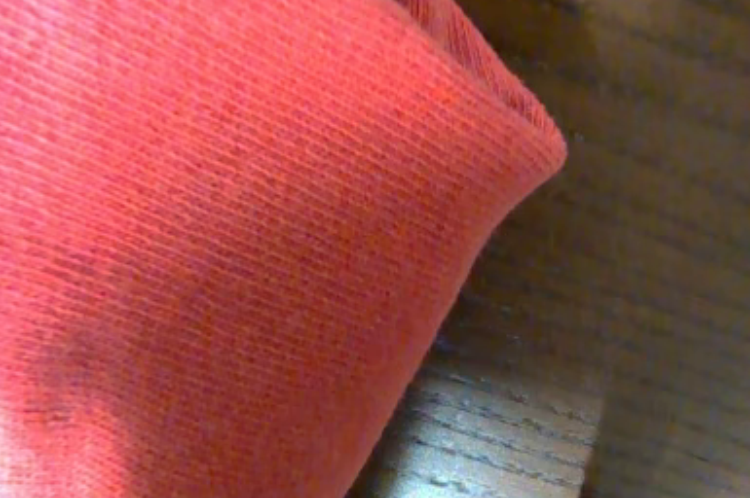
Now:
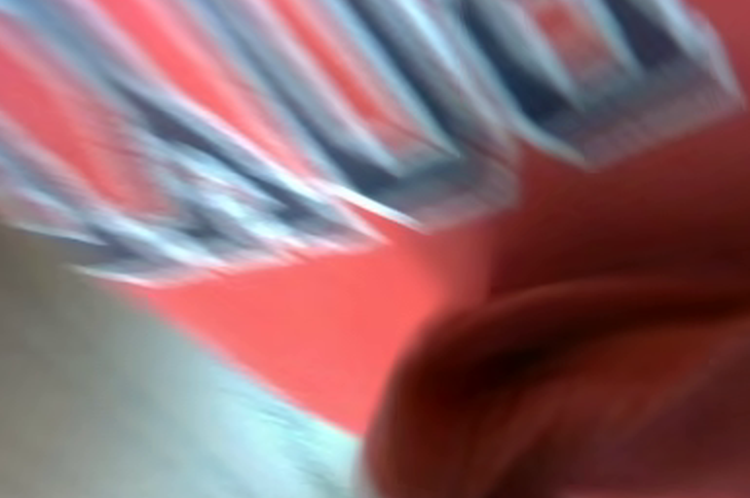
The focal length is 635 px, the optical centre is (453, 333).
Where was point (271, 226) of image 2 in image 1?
out of view
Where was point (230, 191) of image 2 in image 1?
out of view
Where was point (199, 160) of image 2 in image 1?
out of view
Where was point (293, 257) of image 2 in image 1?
out of view
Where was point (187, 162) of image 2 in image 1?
out of view
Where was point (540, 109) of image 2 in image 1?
out of view
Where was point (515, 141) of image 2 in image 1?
out of view
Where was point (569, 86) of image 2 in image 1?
out of view
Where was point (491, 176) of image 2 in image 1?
out of view
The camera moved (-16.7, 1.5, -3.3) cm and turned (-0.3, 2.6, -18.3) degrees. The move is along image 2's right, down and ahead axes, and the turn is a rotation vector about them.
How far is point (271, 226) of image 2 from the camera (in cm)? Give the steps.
Same point in image 1: out of view, so can't triangulate
Depth by eye ≈ 12.8 cm
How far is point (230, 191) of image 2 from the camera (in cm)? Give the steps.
Same point in image 1: out of view, so can't triangulate
Depth by eye ≈ 12.6 cm
